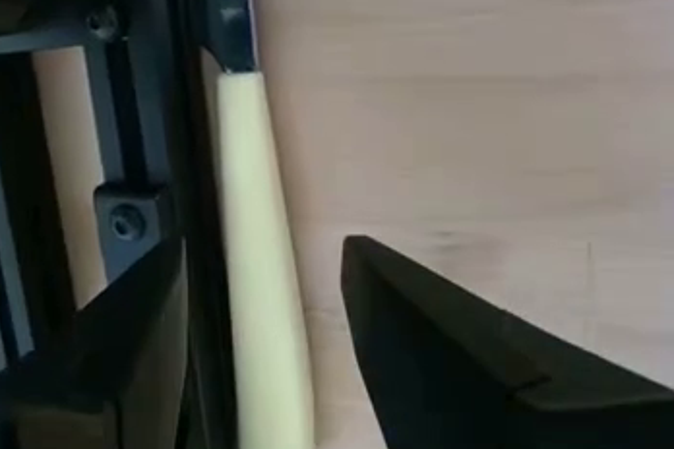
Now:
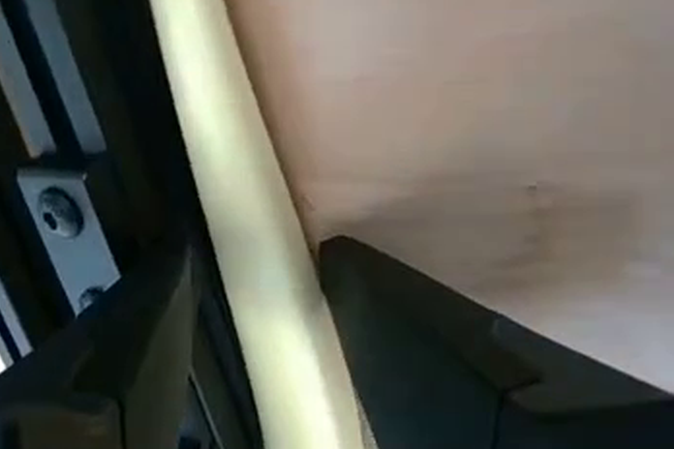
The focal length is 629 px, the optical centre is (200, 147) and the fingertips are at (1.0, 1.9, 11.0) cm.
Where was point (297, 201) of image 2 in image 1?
[295, 239]
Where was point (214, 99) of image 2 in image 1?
[249, 160]
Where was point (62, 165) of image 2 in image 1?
[138, 189]
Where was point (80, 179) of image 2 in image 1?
[152, 199]
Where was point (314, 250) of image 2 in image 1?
[302, 276]
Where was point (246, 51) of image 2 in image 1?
[276, 126]
